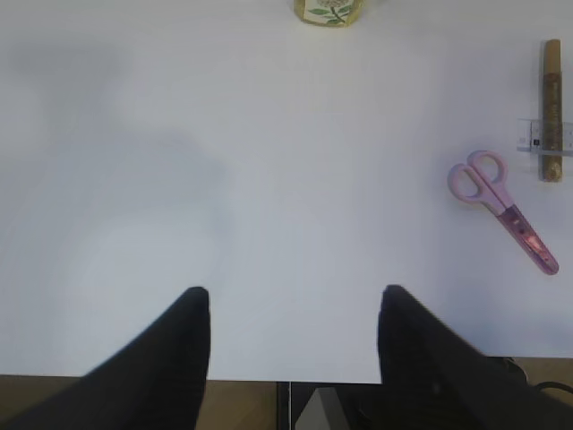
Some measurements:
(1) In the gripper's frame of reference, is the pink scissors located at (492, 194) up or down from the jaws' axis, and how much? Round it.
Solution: Move 6cm down.
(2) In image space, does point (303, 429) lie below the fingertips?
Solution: Yes.
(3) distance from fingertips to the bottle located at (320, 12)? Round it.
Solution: Something like 32cm.
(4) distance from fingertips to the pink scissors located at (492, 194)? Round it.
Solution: Something like 33cm.
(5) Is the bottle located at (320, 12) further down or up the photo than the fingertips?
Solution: The bottle located at (320, 12) is further up in the photo.
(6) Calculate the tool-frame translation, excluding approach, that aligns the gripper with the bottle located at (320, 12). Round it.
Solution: It's 3cm right and 9cm up in the gripper's frame.
